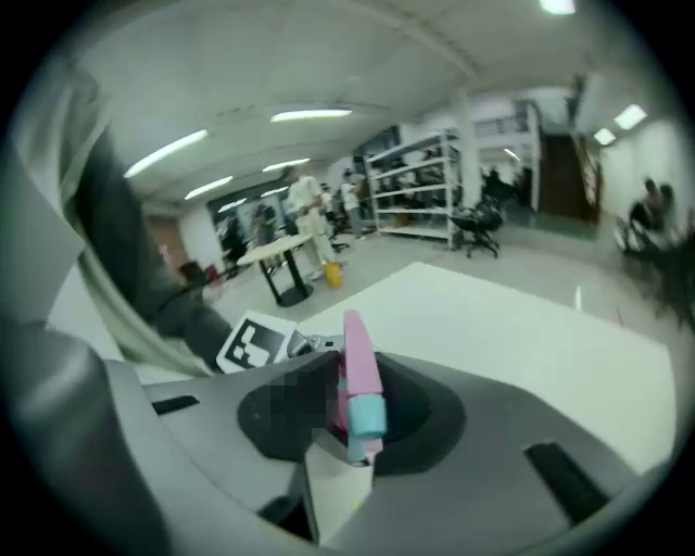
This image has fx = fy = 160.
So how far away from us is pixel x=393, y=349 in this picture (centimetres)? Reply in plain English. From where the picture was taken, pixel x=393, y=349 is about 30.0 cm away.
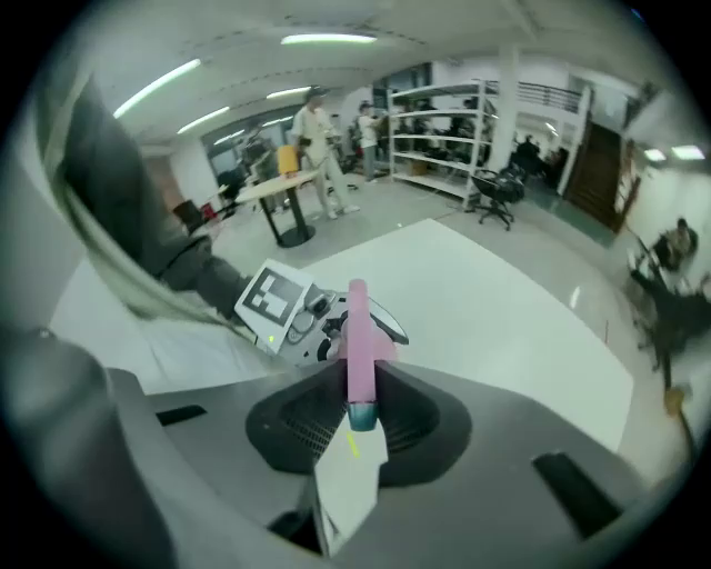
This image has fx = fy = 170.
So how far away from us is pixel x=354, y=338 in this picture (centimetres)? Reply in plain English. From where the picture was taken, pixel x=354, y=338 is about 10.8 cm away.
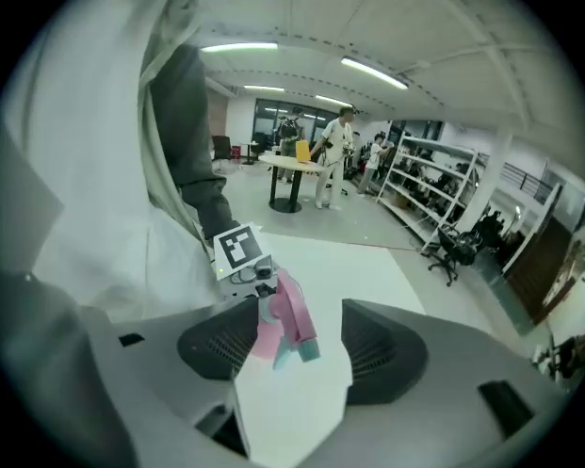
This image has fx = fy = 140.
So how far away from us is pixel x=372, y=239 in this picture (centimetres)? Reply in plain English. From where the picture was taken, pixel x=372, y=239 is about 194.2 cm away.
